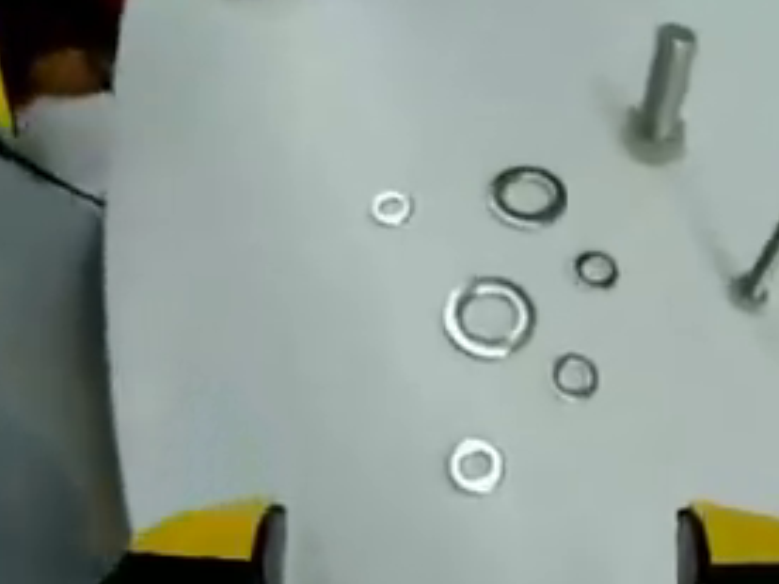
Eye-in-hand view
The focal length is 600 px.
Input: Which is horizontally closer to the image's right edge, the silver washer at pixel x=484, y=289 or the large bolt at pixel x=653, y=125?
Output: the large bolt
Input: Would the horizontal pixel coordinate of the centre be smaller than that of the small washer at pixel x=523, y=176?
Output: yes
Input: If I crop a thin strip at a time from the left side, which of the large bolt at pixel x=653, y=125 or the silver washer at pixel x=484, y=289 stays in the picture longer?
Output: the large bolt
